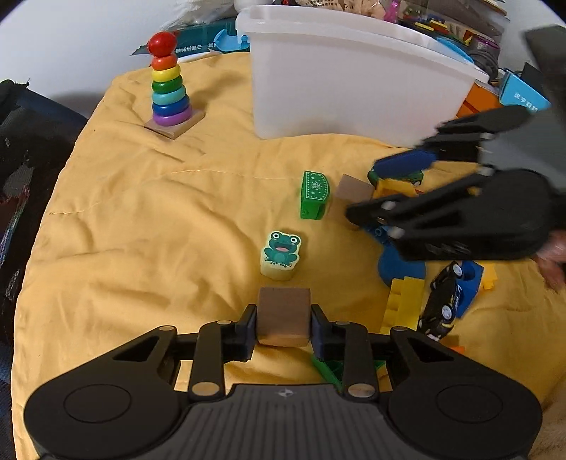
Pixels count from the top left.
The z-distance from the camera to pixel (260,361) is 14.2 centimetres.
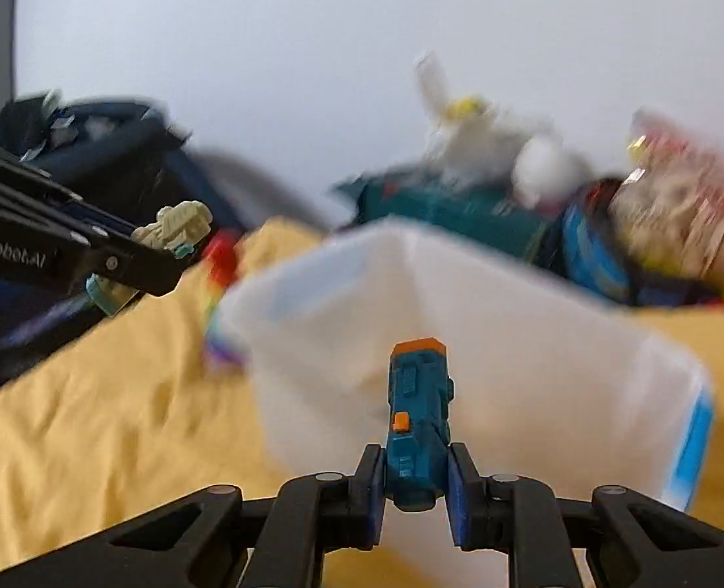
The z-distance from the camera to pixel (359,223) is 70.3 centimetres.
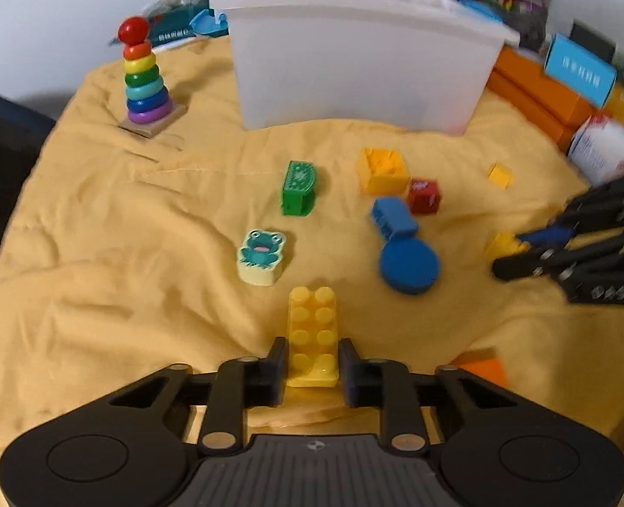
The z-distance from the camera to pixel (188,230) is 19.5 centimetres.
